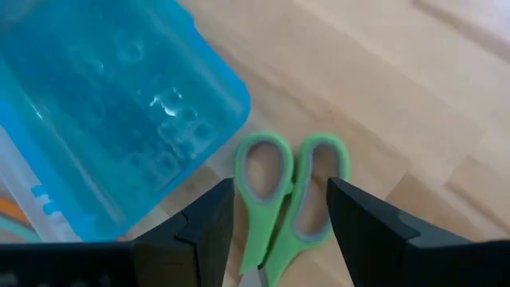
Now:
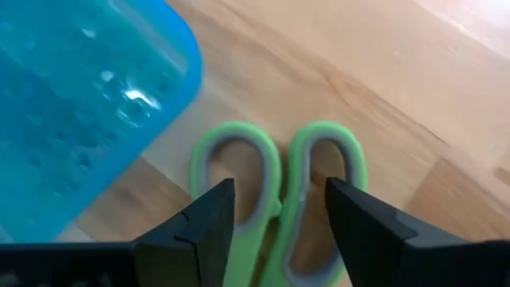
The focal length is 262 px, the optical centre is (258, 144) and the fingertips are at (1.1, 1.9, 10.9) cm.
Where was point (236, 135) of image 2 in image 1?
[265, 140]
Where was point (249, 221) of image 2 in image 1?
[271, 197]
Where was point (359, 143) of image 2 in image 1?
[347, 150]
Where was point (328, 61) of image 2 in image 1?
[331, 101]
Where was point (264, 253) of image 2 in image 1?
[280, 217]
